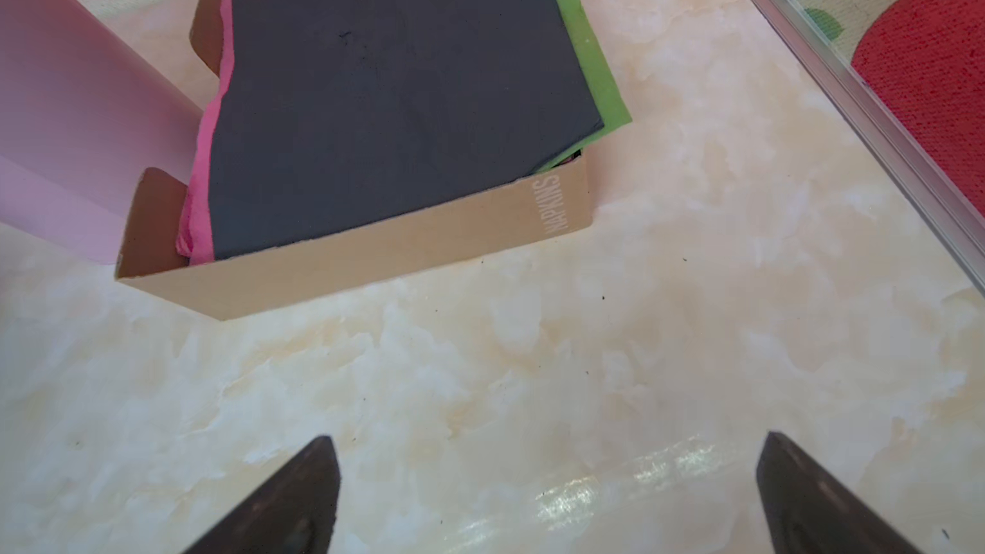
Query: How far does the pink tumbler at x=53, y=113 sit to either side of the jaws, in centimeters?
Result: About 22 cm left, I think.
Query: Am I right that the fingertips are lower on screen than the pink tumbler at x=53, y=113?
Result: Yes.
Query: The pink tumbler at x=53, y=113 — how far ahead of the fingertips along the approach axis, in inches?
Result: Approx. 5 in.
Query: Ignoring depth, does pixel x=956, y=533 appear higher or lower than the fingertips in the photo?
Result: In the photo, pixel x=956, y=533 appears lower than the fingertips.
